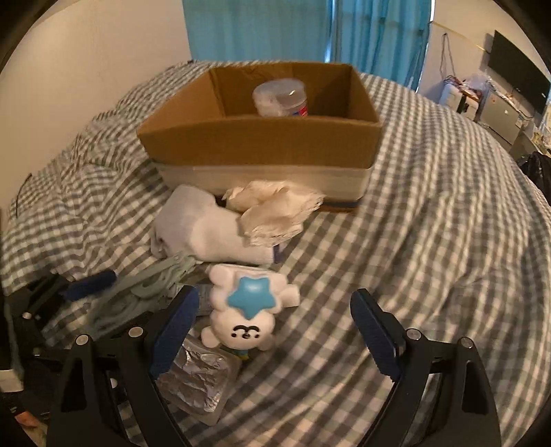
Given the surface at (349, 140) and the surface at (136, 159), the farther one from the lens is the surface at (136, 159).
The surface at (245, 230) lies at roughly 16.9 cm from the camera.
Of the pair the surface at (176, 172) and the surface at (267, 70), the one farther out is the surface at (267, 70).
The surface at (331, 377) appears at a camera distance of 12.6 cm.
The actual distance between the surface at (245, 230) and the surface at (349, 140) is close to 10.6 cm.
From the lens, the surface at (246, 356) is about 14.4 cm away.
